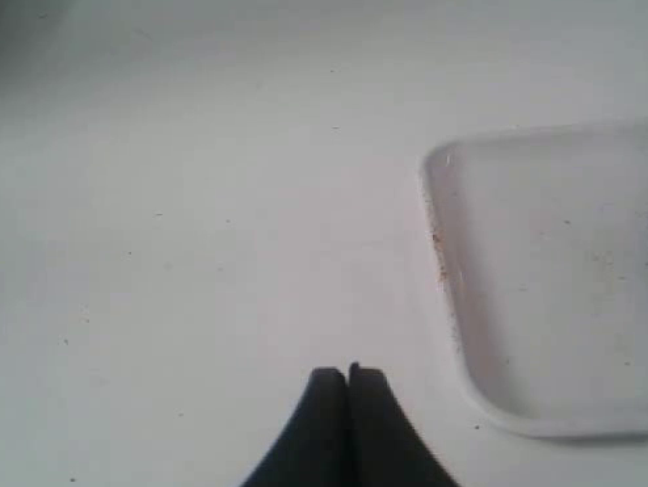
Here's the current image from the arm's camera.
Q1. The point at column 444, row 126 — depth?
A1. ~405 mm.

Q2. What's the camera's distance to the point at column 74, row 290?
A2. ~328 mm.

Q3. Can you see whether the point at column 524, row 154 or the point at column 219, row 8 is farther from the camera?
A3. The point at column 219, row 8.

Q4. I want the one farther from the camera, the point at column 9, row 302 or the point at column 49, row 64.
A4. The point at column 49, row 64.

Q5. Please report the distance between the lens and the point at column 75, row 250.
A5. ~351 mm.

